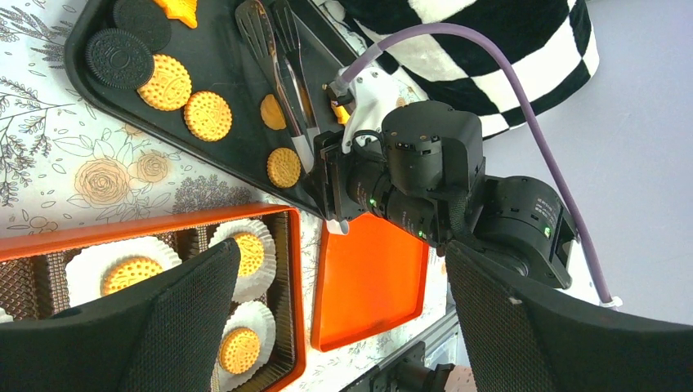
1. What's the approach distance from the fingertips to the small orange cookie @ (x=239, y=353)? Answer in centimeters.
Approx. 3.6 cm
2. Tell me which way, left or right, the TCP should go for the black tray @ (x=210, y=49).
Left
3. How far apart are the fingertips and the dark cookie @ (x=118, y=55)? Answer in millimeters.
Approx. 254 mm
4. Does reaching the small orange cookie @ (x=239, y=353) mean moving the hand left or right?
Left
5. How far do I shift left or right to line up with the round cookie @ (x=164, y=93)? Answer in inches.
Left: 6.4 in
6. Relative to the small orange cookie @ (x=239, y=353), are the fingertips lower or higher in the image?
Higher
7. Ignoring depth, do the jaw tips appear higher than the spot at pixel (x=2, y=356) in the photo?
Yes
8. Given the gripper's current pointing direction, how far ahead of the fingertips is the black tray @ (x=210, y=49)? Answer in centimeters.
Approx. 26.2 cm
